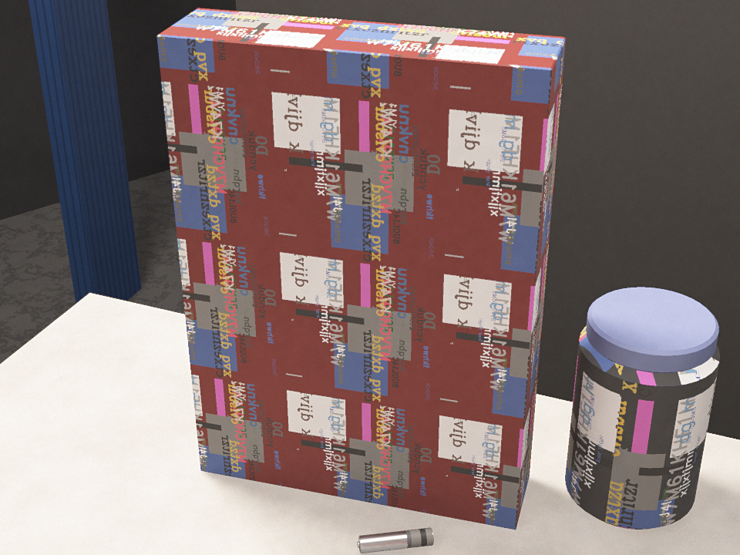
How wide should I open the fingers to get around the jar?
7.8 centimetres
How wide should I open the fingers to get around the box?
21.1 centimetres
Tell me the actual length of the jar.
14.4 centimetres
